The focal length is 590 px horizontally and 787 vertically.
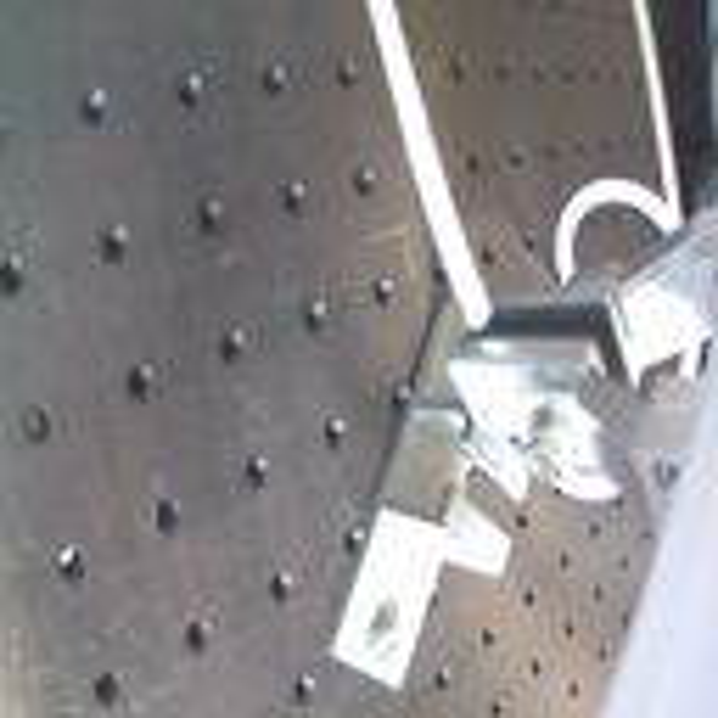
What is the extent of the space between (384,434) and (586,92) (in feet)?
0.527

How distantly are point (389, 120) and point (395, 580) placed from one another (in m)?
0.103

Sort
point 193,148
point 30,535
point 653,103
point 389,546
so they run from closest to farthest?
point 30,535 → point 193,148 → point 389,546 → point 653,103

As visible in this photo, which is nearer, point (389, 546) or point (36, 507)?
point (36, 507)

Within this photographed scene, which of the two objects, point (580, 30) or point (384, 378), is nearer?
point (384, 378)

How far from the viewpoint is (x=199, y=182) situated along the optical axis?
5.40 inches

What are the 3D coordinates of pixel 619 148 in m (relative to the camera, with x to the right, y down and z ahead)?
(0.128, -0.076, 0.259)

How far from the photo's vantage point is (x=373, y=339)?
0.168m

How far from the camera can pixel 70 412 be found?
118 mm

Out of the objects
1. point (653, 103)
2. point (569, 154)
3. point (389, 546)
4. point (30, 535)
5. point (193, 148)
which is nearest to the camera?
point (30, 535)

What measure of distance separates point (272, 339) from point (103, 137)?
0.056m

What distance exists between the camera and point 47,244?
0.380 feet

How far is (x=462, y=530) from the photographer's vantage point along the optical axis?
149 mm

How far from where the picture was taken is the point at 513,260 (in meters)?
0.206

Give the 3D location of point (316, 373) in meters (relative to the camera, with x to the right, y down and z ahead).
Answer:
(-0.010, 0.003, 0.156)

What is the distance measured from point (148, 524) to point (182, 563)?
11mm

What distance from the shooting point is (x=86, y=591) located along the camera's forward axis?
0.119m

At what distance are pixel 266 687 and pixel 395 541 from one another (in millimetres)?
48

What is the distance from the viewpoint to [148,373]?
13.0cm

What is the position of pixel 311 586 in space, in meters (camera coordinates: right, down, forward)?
(-0.011, 0.046, 0.154)

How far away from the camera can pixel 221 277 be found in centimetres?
14.0

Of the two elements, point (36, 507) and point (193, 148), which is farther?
point (193, 148)

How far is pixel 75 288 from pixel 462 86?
13.6 centimetres
